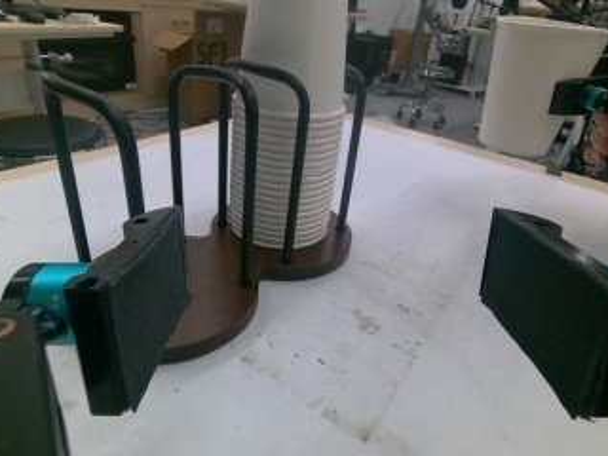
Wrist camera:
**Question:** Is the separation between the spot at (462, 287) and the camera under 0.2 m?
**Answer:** no

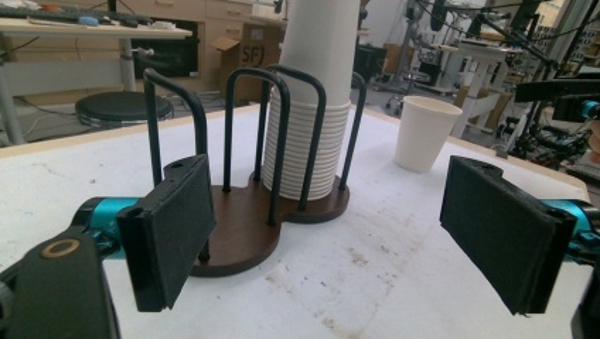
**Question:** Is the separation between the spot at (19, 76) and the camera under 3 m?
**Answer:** yes

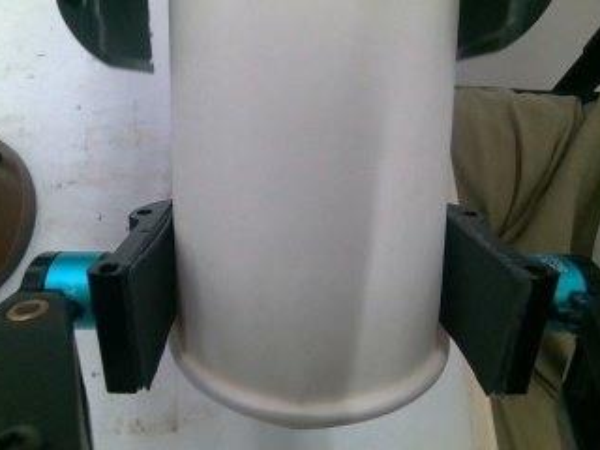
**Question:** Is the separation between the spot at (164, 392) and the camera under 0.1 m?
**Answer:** no

